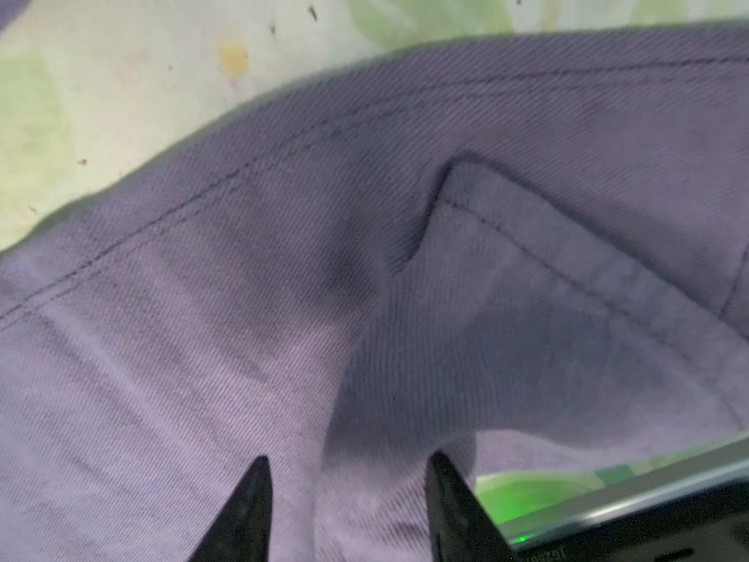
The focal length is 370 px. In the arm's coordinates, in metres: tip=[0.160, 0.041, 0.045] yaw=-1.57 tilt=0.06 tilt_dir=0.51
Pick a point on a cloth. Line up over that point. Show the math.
Cloth: pixel (389, 276)
Where the gripper would land: (342, 400)
Gap right in the image ≈ 0.013 m
Gap up in the image ≈ 0.034 m
Image right, in the arm's axes = (cos(yaw), sin(yaw)) = (cos(-1.57), sin(-1.57)) = (0.001, -1.000)
Image up, in the arm's axes = (-sin(yaw), cos(yaw)) = (1.000, 0.001)
Move = gap right × image right + gap up × image up = 0.013 × (0.001, -1.000) + 0.034 × (1.000, 0.001) = (0.034, -0.013) m
Goal = tip + move = (0.160, 0.041) + (0.034, -0.013) = (0.194, 0.028) m
Distance to move = √(0.034² + (-0.013)²) = 0.036 m
Lined up before moving (within 0.02 m)? 0.036 ≥ 0.02, so no
